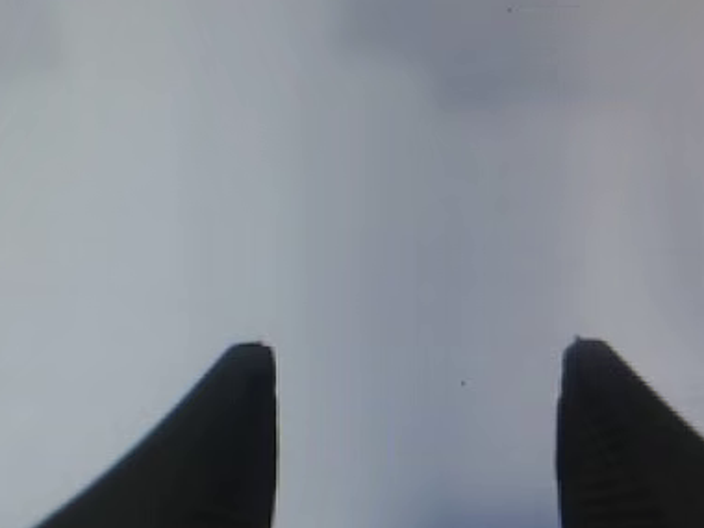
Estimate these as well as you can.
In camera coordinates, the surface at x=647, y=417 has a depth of 3.8in.
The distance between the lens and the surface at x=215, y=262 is 11.3in.
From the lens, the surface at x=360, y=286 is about 11.6in away.
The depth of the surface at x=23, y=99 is 10.8in.
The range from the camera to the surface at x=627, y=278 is 12.1in.
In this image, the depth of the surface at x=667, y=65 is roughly 11.7in.
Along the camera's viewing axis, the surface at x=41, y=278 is 11.1in out.
